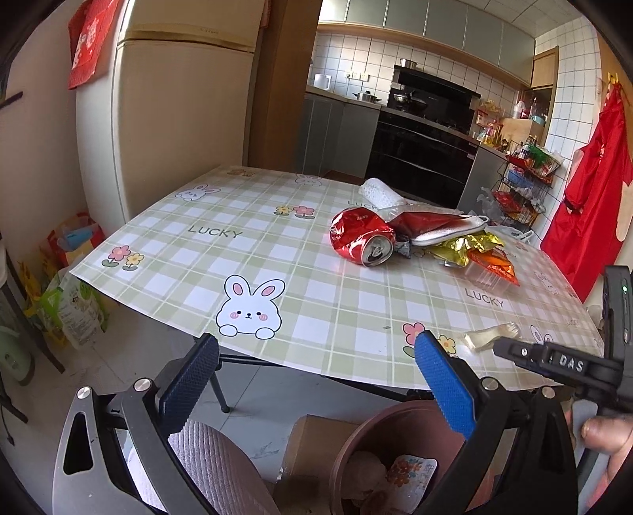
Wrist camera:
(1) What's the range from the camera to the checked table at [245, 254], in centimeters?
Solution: ~33.9 cm.
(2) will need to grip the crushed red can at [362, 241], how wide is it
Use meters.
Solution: ~0.110 m.
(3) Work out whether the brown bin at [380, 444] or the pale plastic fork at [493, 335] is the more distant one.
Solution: The brown bin.
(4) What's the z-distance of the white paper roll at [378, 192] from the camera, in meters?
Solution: ~0.526 m.
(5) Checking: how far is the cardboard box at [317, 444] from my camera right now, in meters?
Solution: ~0.425 m.
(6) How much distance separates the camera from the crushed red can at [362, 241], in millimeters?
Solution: ~330 mm.
